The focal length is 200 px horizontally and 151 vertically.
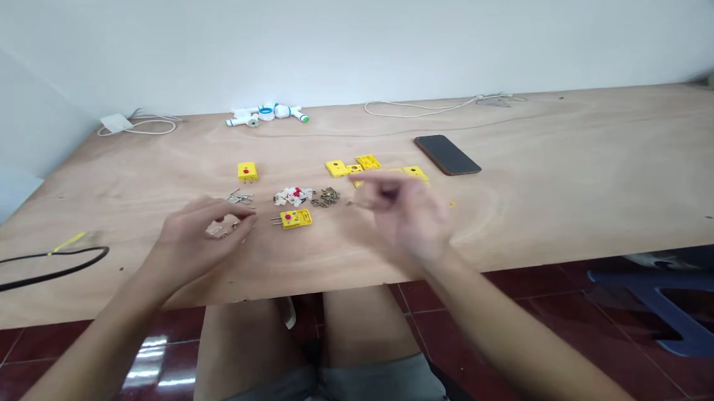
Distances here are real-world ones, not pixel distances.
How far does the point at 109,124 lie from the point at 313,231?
0.607m

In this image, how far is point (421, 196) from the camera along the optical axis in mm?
185

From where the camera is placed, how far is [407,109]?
61.1 centimetres

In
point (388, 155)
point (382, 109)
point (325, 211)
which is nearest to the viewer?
point (325, 211)

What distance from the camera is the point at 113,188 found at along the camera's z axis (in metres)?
0.281

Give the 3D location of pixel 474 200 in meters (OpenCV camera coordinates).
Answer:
(0.200, -0.002, 0.426)

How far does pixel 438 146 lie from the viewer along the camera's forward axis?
49.7cm

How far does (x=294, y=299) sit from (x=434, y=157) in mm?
965

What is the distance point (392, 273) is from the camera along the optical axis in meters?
0.303

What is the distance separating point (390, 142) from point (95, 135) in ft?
2.392

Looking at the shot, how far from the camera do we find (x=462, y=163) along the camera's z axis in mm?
476

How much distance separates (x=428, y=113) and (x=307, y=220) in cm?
54.6

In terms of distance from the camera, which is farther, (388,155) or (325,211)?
(388,155)

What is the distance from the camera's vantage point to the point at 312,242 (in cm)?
30.7

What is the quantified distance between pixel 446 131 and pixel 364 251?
0.456 metres

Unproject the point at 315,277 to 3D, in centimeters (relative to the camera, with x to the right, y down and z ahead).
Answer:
(-5.9, 13.9, 27.9)

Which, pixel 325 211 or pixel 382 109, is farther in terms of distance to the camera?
pixel 382 109

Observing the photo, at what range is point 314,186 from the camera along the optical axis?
36.9cm

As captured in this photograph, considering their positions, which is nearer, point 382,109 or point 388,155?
point 388,155

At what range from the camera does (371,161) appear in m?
0.432

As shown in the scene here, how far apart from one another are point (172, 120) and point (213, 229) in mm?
434

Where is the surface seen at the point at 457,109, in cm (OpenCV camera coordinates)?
(27.5, -34.4, 64.0)

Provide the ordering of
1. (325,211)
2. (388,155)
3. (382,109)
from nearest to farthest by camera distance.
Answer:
1. (325,211)
2. (388,155)
3. (382,109)
